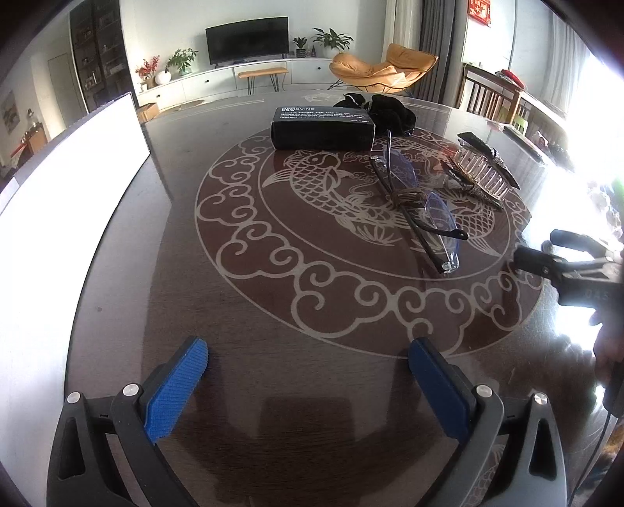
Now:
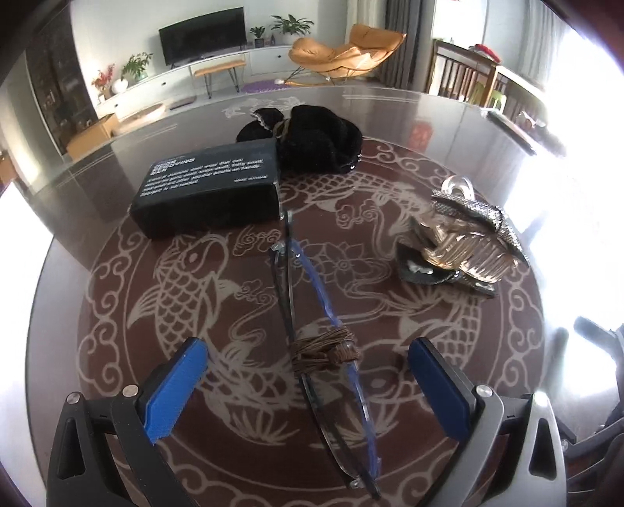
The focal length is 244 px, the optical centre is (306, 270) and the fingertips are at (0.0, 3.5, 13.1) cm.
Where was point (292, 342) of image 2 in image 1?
[393, 192]
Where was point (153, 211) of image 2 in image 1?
[289, 128]
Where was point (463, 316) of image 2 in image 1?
[483, 212]
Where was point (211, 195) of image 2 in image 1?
[335, 125]
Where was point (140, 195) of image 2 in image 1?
[279, 117]
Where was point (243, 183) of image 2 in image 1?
[356, 121]
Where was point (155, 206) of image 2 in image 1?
[295, 122]
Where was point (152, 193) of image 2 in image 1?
[290, 117]
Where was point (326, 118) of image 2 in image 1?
[395, 104]
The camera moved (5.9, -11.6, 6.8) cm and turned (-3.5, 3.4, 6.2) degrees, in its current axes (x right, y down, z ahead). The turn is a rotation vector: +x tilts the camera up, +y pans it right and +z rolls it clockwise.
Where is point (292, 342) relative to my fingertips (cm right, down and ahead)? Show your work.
Same point in image 1: (393, 192)
Lens distortion: too large to triangulate
Depth by eye ≈ 11.7 cm
Right of the camera ≈ -0.7 cm
Down from the camera ≈ 3.6 cm
Offset = (right, down, depth) − fingertips = (-0.7, 3.6, 11.7) − (0.0, 3.5, 13.1) = (-0.7, 0.1, -1.4) cm
If I closed now, would that point be between the fingertips? yes
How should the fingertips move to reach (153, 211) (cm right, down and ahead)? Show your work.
Same point in image 1: (289, 128)
Lens distortion: too large to triangulate
Depth by eye ≈ 13.7 cm
Right of the camera ≈ -10.3 cm
Down from the camera ≈ -4.0 cm
Offset = (right, down, depth) − fingertips = (-10.3, -4.0, 13.7) − (0.0, 3.5, 13.1) = (-10.3, -7.5, 0.6) cm
If I closed now, would that point be between the fingertips? no
